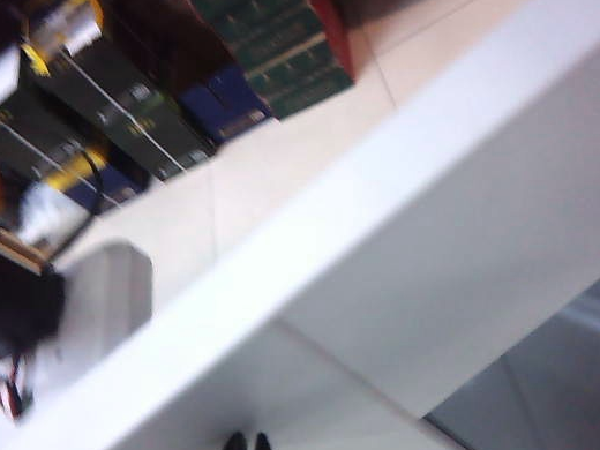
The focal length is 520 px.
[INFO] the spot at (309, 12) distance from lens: 1.24 meters
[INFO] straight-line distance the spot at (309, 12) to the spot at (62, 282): 1.04 meters
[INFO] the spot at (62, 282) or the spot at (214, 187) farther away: the spot at (214, 187)
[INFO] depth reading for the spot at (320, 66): 1.33 meters
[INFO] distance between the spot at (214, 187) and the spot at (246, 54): 0.35 meters
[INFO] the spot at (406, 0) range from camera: 1.41 meters
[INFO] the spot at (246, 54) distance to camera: 1.33 meters
